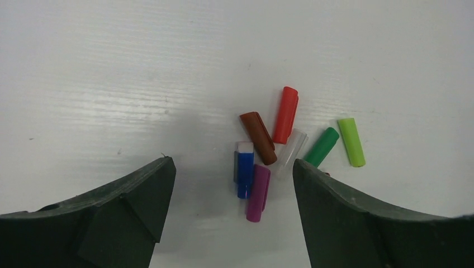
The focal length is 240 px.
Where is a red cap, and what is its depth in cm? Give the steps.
Position in the image: (287, 111)
Endpoints: (280, 143), (292, 88)
Size in the image = sqrt((292 - 280)^2 + (143 - 88)^2) = 56 px
Actual size: about 4.1 cm
Distance = focal length * actual size / size in the image = 240 * 4.1 / 56 = 17.6 cm
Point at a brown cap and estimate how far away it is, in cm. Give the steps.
Position in the image: (252, 122)
Endpoints: (247, 112), (273, 162)
Size in the image = sqrt((273 - 247)^2 + (162 - 112)^2) = 56 px
Actual size: about 4.1 cm
Distance = focal length * actual size / size in the image = 240 * 4.1 / 56 = 17.6 cm
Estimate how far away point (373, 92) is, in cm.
20.5
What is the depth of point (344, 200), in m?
0.082
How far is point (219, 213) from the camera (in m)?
0.178
